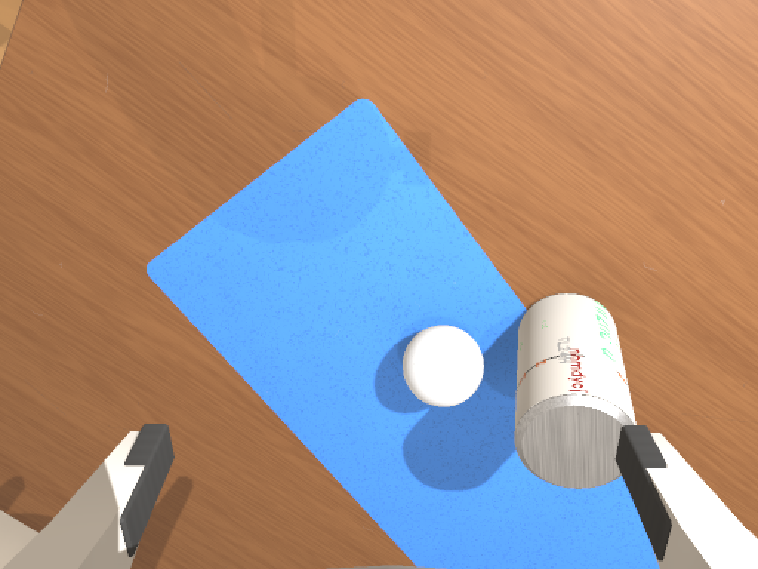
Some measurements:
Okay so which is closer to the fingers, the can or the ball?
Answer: the can
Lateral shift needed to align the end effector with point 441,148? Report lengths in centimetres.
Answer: 3.2 cm right
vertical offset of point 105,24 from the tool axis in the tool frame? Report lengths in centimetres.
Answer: 3.7 cm up
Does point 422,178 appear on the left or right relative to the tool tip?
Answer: right
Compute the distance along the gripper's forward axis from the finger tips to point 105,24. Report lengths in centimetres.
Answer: 36.0 cm
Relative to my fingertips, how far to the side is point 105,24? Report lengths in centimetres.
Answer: 18.6 cm left
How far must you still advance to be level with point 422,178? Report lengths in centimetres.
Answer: 32.3 cm
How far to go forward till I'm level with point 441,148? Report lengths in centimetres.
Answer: 32.1 cm
